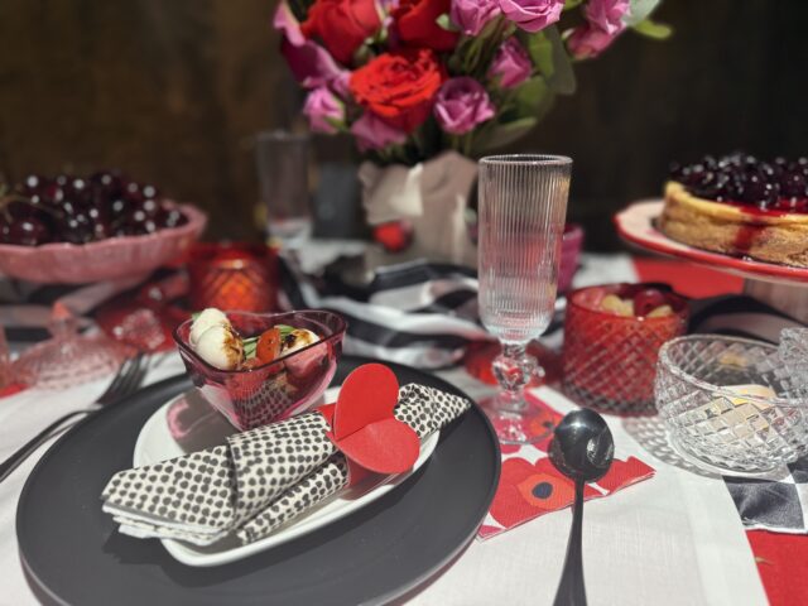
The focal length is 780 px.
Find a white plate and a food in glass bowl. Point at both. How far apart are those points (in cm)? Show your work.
White plate: at (211, 431), depth ≈ 49.4 cm
Food in glass bowl: at (260, 361), depth ≈ 46.7 cm
Gap in the image plane ≈ 5.8 cm
Depth gap = 49.4 - 46.7 = 2.7 cm
Total distance = √(gap in the image plane² + depth gap²) = √(5.8² + 2.7²) = 6.4 cm
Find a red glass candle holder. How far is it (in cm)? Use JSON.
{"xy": [615, 350], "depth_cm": 54.5}
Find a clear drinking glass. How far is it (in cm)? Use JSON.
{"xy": [519, 274], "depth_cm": 51.9}
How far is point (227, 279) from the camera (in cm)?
67.5
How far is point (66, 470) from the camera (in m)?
0.457
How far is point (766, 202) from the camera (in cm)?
56.1
